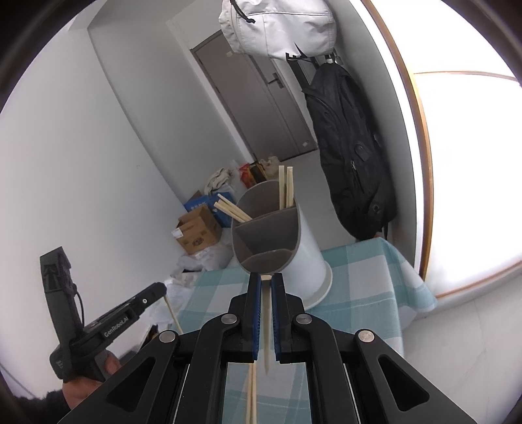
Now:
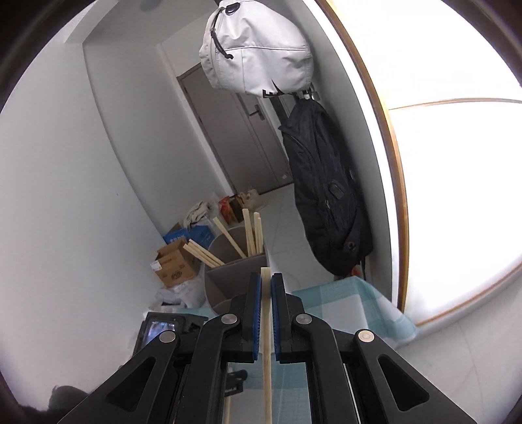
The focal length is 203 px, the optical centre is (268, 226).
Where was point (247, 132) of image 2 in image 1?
[266, 100]
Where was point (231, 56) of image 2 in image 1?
[253, 20]
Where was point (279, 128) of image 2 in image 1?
[302, 91]
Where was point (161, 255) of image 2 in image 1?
[182, 223]
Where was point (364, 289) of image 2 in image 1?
[389, 252]
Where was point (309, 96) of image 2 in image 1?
[332, 61]
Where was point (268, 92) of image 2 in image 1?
[291, 55]
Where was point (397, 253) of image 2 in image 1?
[421, 218]
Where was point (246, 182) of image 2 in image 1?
[266, 149]
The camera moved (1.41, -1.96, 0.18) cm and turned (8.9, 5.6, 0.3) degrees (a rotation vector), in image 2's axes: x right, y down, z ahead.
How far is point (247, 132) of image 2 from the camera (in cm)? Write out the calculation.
In image 1: (266, 100)
Lens distortion: too large to triangulate
Depth: about 228.3 cm
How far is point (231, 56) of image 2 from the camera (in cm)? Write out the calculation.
In image 1: (253, 20)
Lens distortion: too large to triangulate
Depth: about 25.6 cm
